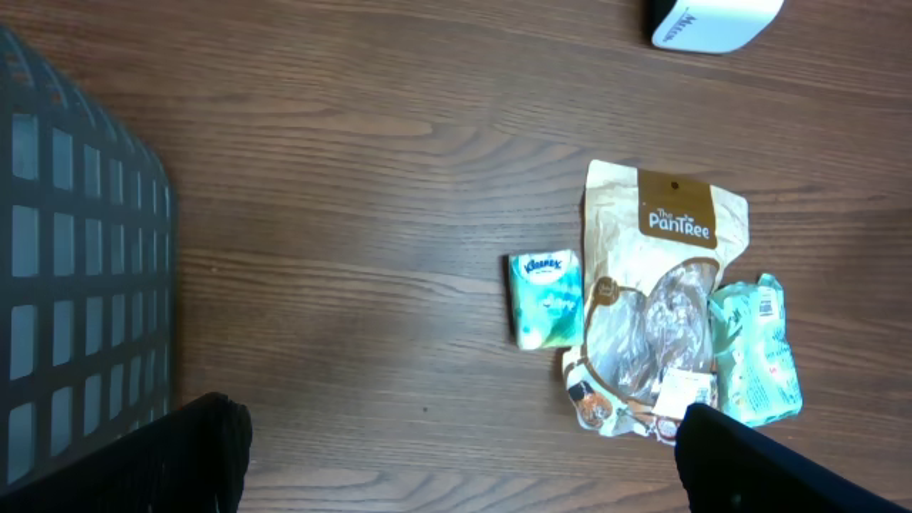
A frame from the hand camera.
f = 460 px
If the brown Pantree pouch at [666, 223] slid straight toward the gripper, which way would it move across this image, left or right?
left
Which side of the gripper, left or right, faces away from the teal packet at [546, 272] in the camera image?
left
